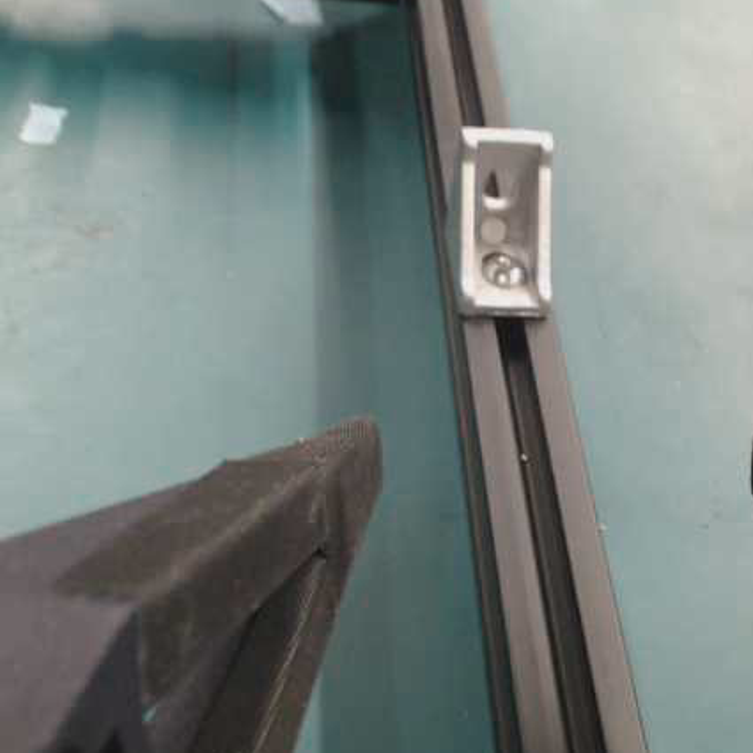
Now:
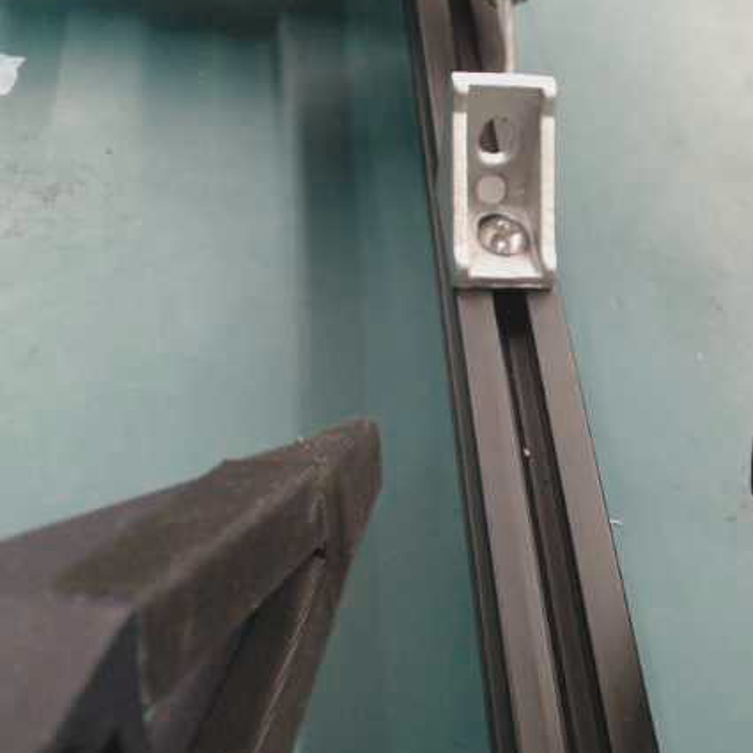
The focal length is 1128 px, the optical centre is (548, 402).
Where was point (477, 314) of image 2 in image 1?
[480, 339]
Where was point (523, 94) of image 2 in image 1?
[524, 148]
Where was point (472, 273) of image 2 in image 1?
[476, 302]
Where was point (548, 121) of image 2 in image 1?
[545, 172]
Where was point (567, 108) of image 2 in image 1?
[560, 160]
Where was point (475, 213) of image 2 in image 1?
[479, 251]
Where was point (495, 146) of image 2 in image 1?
[496, 192]
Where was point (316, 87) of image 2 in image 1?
[331, 139]
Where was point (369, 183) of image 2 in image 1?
[379, 226]
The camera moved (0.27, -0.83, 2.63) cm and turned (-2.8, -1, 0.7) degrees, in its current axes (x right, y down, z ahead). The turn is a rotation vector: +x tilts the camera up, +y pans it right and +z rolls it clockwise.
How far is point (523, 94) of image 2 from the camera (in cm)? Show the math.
Match in image 1: (524, 148)
Lens distortion: small
Corrected for the turn = (524, 148) rotated by (2.8, 1, -0.7) degrees = (540, 90)
Shift in x = 540 − 523 = 17 px
Pixels from centre = 540 − 548 = -8 px
Depth = (focal length × move right − pixels from centre × move ahead) / shift = (1128 × 0.27 − (-8) × 2.63) / 17 = (304.56 − (-21.04)) / 17 = 325.6 / 17 = 19.2 cm
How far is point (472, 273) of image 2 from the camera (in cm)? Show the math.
Match in image 1: (476, 302)
Lens distortion: small
Corrected for the turn = (476, 302) rotated by (2.8, 1, -0.7) degrees = (494, 247)
Shift in y = 247 − 273 = -26 px
Pixels from centre = 247 − 402 = -155 px
Depth = (focal length × move down − pixels from centre × move ahead) / shift = (1128 × (-0.83) − (-155) × 2.63) / (-26) = (-936.24 − (-407.65)) / (-26) = -528.59 / (-26) = 20.3 cm
